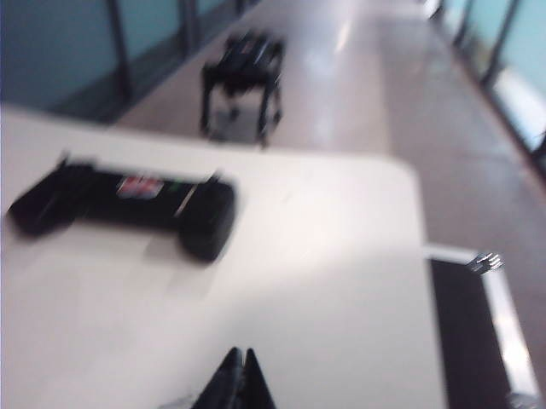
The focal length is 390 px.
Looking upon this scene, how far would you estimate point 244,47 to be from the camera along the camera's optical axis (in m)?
1.936

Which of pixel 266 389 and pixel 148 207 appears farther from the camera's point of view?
pixel 148 207

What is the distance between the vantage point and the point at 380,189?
497 millimetres

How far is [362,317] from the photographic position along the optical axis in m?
0.340

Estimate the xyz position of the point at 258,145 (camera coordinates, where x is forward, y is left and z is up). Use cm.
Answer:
(207.1, 10.6, 31.1)

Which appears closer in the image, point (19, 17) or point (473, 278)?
point (473, 278)

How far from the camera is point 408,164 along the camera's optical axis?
6.417 feet

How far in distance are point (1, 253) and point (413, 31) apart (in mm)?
4716

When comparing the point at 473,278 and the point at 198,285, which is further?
the point at 473,278

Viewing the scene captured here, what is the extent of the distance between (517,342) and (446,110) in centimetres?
229.4

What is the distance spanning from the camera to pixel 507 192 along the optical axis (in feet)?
5.878

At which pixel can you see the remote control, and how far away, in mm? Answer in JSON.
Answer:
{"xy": [129, 205], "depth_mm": 404}

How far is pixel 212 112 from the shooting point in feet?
7.906

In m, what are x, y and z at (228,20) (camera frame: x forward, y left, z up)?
(4.206, 0.536, 1.972)

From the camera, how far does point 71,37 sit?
182.1 centimetres

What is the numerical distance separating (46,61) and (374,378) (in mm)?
1916

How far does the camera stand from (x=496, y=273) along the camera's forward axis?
65.6 cm

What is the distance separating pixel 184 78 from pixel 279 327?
9.256ft
